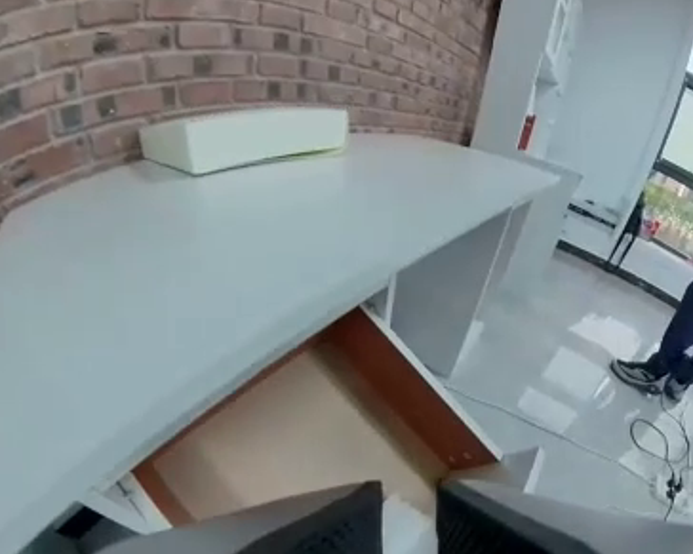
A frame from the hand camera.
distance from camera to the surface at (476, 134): 1.417 meters
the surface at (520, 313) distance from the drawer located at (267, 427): 1.504 meters
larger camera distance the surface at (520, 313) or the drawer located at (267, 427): the surface at (520, 313)
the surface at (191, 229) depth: 0.199 meters
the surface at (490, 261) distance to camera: 0.725 meters
